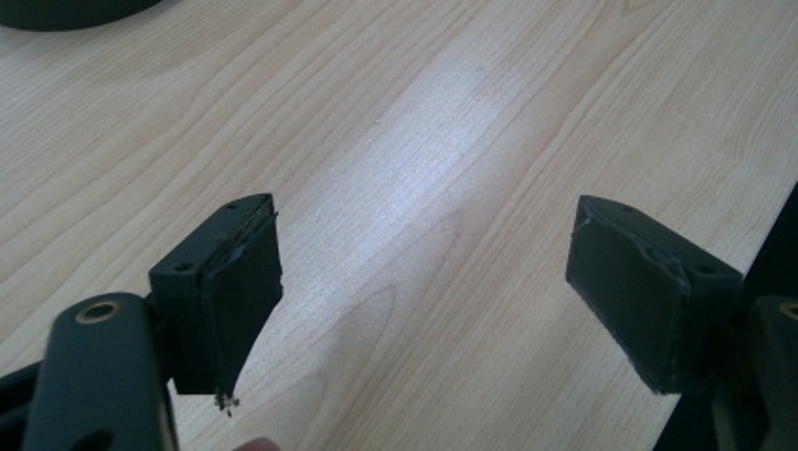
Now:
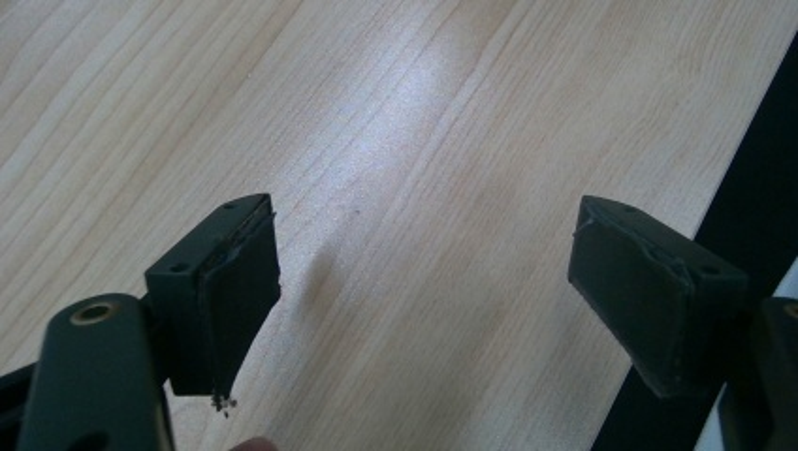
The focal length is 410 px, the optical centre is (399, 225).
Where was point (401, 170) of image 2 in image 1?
[494, 207]
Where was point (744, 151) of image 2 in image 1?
[782, 221]
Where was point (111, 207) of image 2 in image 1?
hidden
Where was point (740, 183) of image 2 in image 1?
[779, 247]
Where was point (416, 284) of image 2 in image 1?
[503, 300]
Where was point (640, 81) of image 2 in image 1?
[692, 157]
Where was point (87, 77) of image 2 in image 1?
[251, 112]
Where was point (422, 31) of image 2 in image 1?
[515, 102]
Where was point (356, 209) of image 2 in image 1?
[456, 234]
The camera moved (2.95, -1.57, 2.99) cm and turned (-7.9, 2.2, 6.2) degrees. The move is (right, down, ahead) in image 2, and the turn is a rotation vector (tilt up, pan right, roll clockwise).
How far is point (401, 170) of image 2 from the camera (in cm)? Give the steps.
Same point in image 1: (494, 207)
Lens distortion: small
Without the rotation = (494, 207) rotated by (7.9, -2.2, -6.2) degrees = (473, 141)
Parallax in x = 473 - 401 = 72 px
Pixels from centre = 473 - 399 = 74 px
Depth = (focal length · move right - pixels from centre · move ahead) / parallax = (410 · 2.95 - 74 · 2.99) / 72 = (1209.5 - 221.26) / 72 = 988.24 / 72 = 13.7 cm
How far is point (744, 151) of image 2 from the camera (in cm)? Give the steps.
Same point in image 1: (782, 221)
Lens distortion: small
Without the rotation = (782, 221) rotated by (7.9, -2.2, -6.2) degrees = (754, 125)
Parallax in y = 125 - 151 = -26 px
Pixels from centre = 125 - 225 = -100 px
Depth = (focal length · move down - pixels from centre · move ahead) / parallax = (410 · (-1.57) - (-100) · 2.99) / (-26) = (-643.7 - (-299)) / (-26) = -344.7 / (-26) = 13.3 cm
